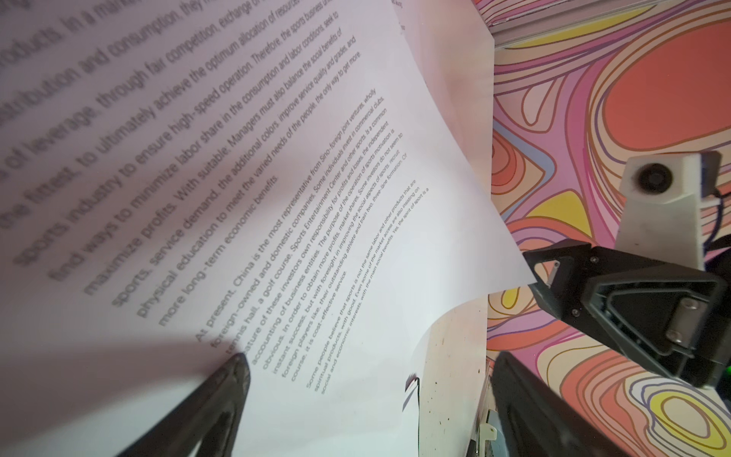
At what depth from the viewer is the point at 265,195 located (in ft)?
0.34

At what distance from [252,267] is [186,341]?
0.03 metres

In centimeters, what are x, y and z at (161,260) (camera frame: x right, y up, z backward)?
(-6.2, -1.0, -7.6)

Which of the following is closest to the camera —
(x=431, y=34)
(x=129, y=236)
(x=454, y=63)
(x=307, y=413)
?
(x=129, y=236)

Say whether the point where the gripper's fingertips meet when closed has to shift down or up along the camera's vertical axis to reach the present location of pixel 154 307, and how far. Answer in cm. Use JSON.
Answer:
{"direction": "up", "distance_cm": 2.8}

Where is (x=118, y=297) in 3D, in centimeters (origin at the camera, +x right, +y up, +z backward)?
(-6.7, -1.8, -6.9)

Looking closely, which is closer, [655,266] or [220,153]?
[220,153]

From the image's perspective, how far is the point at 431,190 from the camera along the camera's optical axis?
233 mm

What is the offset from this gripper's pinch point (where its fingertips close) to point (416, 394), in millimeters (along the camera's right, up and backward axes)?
(48, -104, -156)

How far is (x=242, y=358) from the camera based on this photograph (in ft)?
0.30

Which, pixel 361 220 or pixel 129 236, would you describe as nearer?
pixel 129 236

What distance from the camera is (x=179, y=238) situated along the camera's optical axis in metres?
0.08

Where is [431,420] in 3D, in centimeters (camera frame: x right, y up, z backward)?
(7.4, -21.2, -29.6)

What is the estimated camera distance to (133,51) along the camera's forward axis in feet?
0.22

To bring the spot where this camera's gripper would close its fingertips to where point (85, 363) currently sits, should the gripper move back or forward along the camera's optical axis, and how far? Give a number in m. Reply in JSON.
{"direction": "back", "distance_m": 0.029}

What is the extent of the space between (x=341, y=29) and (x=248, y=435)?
180 mm

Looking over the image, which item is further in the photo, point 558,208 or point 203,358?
point 558,208

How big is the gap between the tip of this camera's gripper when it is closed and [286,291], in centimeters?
4.7

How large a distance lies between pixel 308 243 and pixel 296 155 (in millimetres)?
39

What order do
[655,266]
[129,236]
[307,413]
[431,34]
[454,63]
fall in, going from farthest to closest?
[454,63], [431,34], [655,266], [307,413], [129,236]

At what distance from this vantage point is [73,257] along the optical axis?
0.203ft

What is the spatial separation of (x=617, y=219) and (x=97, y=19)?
2.238ft

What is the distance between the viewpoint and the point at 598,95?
1.502 ft

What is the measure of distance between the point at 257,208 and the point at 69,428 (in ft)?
0.23

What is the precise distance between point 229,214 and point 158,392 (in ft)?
0.18

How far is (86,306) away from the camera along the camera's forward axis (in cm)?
6.4

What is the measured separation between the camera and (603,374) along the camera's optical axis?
55.1 cm
